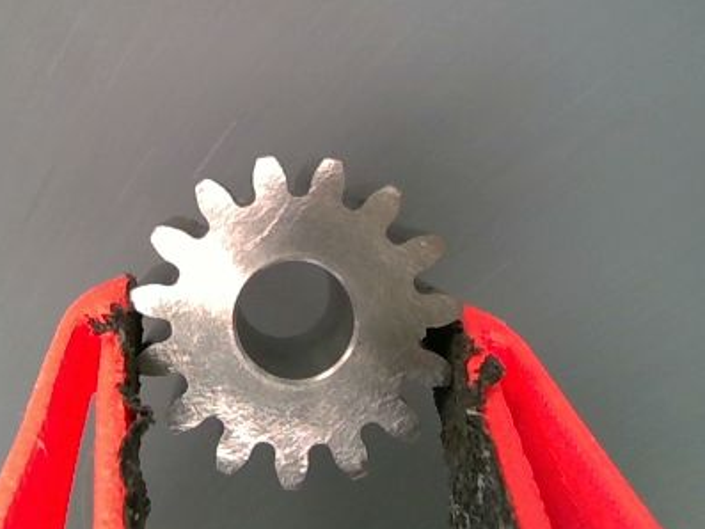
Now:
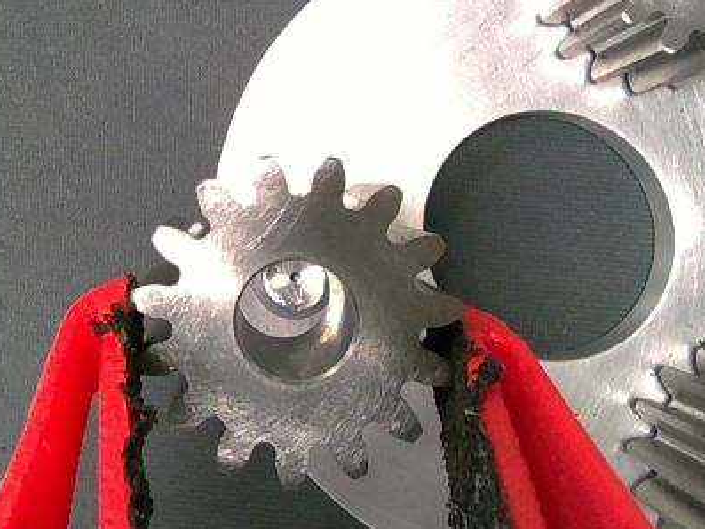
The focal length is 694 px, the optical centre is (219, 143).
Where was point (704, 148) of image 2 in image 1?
out of view
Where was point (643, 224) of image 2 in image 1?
out of view
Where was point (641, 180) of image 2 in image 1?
out of view
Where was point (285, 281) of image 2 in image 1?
moved
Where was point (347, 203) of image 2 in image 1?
moved
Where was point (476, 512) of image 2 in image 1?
on the gripper
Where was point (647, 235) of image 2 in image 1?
out of view
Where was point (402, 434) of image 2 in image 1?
on the gripper
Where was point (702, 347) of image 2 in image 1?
out of view
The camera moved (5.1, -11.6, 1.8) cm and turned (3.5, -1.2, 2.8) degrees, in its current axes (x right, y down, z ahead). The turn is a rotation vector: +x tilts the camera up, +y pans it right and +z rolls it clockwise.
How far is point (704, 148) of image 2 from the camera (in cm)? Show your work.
Match in image 1: out of view, so can't triangulate
Depth by eye ≈ 14.0 cm
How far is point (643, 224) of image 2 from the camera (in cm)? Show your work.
Match in image 1: out of view, so can't triangulate
Depth by eye ≈ 14.5 cm
